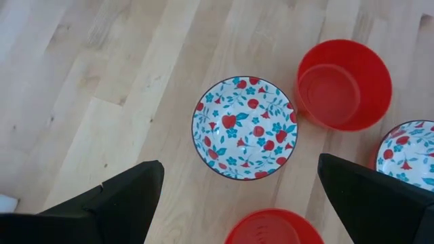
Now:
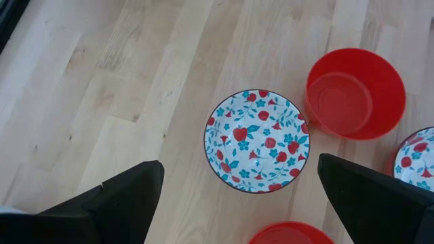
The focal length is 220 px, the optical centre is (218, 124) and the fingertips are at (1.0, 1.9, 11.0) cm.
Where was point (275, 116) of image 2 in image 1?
[265, 104]
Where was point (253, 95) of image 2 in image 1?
[244, 82]
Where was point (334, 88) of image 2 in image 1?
[324, 79]
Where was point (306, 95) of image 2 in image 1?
[297, 84]
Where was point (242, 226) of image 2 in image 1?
[227, 211]
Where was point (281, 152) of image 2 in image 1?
[269, 141]
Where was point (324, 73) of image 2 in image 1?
[315, 63]
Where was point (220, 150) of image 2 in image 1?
[207, 137]
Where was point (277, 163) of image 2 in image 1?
[264, 152]
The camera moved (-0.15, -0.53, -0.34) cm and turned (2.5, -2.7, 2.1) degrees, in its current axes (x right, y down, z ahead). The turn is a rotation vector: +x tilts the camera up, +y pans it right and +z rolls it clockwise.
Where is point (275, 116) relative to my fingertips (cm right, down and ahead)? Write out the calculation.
Match in image 1: (265, 104)
Lens distortion: small
With the camera's turn undone = (265, 104) rotated by (-2.5, 2.7, -2.1) degrees = (275, 112)
Parallax in y = 112 - 116 = -4 px, too small to triangulate
Depth ≈ 28.2 cm
Right of the camera = (x - centre x) × depth / focal length = (275 - 218) × 28.2 / 220 = 7.3 cm
Down from the camera = (y - centre y) × depth / focal length = (116 - 124) × 28.2 / 220 = -1.0 cm
Offset = (right, down, depth) - fingertips = (7.3, -1.0, 28.2) - (1.0, 1.9, 11.0) = (6.3, -2.9, 17.2) cm
Would closing now pinch that exact spot? no
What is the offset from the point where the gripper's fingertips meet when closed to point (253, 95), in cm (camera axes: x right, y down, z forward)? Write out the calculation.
Match in image 1: (244, 82)
Lens distortion: small
With the camera's turn undone = (244, 82) rotated by (-2.5, 2.7, -2.1) degrees = (253, 91)
Parallax in y = 91 - 95 = -4 px, too small to triangulate
Depth ≈ 26.5 cm
Right of the camera = (x - centre x) × depth / focal length = (253 - 218) × 26.5 / 220 = 4.2 cm
Down from the camera = (y - centre y) × depth / focal length = (95 - 124) × 26.5 / 220 = -3.5 cm
Offset = (right, down, depth) - fingertips = (4.2, -3.5, 26.5) - (1.0, 1.9, 11.0) = (3.2, -5.4, 15.5) cm
Would closing now pinch that exact spot? no
